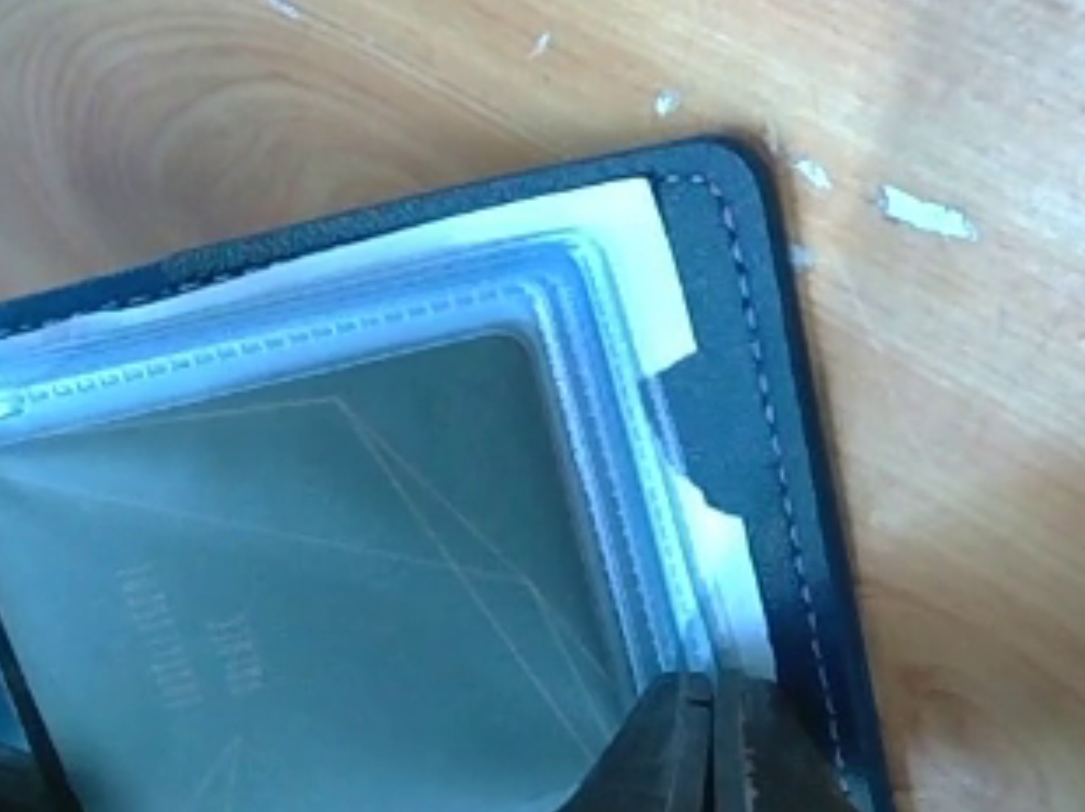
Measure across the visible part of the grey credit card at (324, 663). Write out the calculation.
Actual size ~ 5.7 cm
Endpoints: (50, 742), (605, 583)
Apparent size = sqrt((605 - 50)**2 + (742 - 583)**2) = 577 px
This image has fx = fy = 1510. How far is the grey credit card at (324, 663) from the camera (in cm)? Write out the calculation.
Distance = focal length * actual size / apparent size = 1510 * 5.7 / 577 = 14.9 cm
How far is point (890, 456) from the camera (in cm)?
13.2
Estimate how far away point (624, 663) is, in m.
0.142
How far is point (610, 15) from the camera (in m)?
0.131
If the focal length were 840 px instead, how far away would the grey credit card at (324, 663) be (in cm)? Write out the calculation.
Distance = focal length * actual size / apparent size = 840 * 5.7 / 577 = 8.3 cm
